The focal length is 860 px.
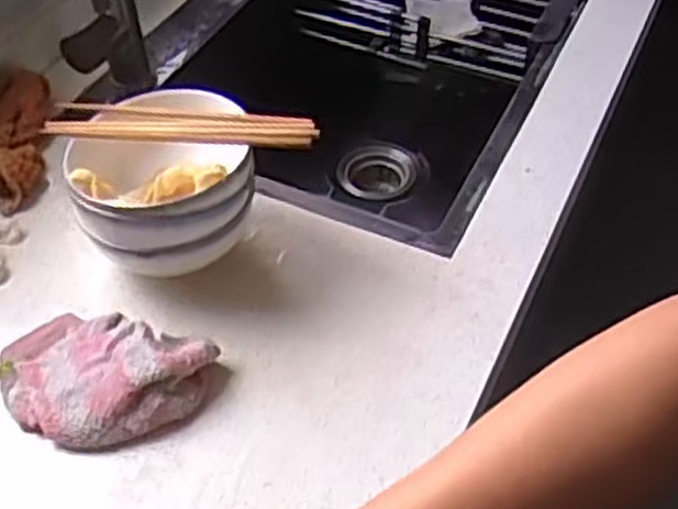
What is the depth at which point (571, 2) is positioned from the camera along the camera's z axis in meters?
1.056

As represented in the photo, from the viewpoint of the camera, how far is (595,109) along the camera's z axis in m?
0.938

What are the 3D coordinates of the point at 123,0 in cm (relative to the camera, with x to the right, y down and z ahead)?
(-22.2, -26.1, 90.9)

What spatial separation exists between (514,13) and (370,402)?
75.9 cm

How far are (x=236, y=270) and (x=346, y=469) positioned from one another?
224mm

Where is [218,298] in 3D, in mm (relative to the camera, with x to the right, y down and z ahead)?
(-104, 38, 752)

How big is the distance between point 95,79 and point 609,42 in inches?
23.51

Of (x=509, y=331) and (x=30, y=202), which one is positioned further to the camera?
(x=30, y=202)

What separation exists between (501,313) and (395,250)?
11.9cm

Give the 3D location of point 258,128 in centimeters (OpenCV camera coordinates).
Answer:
(-6.5, -10.3, 71.2)

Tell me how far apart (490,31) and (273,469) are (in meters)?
0.725

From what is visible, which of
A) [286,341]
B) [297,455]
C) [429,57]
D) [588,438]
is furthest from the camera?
[429,57]

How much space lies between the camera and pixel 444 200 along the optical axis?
1.163 metres

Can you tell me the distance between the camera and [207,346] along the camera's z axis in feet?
2.249

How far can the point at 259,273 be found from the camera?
78.6 cm

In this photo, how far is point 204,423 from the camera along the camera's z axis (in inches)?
26.35

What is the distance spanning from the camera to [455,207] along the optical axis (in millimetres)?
839

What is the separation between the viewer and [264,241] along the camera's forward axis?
0.813 m

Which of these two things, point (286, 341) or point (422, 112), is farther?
point (422, 112)

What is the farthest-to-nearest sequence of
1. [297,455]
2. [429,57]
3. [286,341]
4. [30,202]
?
[429,57] → [30,202] → [286,341] → [297,455]

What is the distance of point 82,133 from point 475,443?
0.489 m

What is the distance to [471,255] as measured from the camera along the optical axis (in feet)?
2.589
